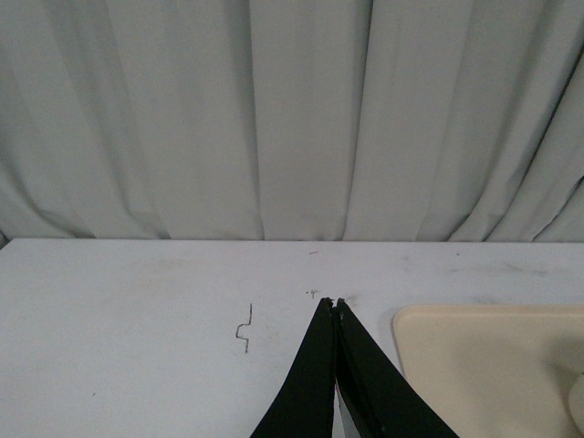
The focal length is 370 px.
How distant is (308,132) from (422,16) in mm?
160

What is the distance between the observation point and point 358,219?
0.511 metres

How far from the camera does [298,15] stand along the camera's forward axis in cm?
34.7

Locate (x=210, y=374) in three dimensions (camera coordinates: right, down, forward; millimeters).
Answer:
(-83, 153, 369)

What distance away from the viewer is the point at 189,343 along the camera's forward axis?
401 mm

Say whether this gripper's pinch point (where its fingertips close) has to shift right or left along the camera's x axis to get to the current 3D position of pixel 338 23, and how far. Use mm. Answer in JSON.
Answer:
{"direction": "right", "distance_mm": 37}

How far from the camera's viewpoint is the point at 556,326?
1.354 ft

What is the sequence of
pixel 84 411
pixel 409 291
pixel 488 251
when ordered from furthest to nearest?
pixel 488 251 > pixel 409 291 > pixel 84 411

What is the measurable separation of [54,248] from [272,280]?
338mm

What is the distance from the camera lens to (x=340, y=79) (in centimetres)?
38.5

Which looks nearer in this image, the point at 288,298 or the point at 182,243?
the point at 288,298

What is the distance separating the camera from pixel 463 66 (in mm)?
382

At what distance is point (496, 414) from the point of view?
0.330 m

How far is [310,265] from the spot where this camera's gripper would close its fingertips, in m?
0.406

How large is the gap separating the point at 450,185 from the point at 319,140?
0.620 feet

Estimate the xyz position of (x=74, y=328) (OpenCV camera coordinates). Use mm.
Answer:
(-252, 121, 418)

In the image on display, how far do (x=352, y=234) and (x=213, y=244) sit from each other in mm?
208

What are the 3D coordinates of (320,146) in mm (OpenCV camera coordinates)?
(35, -93, 434)

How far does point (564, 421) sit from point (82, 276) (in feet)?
1.849

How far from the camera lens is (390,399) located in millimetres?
65

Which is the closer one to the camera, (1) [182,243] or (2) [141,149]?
(2) [141,149]

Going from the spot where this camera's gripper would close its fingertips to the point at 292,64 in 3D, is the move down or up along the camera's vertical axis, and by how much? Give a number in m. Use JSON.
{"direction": "up", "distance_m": 0.186}

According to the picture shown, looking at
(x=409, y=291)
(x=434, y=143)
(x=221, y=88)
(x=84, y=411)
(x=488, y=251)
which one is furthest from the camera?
(x=488, y=251)

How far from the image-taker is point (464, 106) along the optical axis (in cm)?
41.0

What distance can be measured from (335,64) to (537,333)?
1.213 feet

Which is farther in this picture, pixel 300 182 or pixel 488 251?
pixel 488 251

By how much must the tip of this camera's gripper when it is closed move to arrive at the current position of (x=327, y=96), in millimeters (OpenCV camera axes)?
(30, -161, 294)
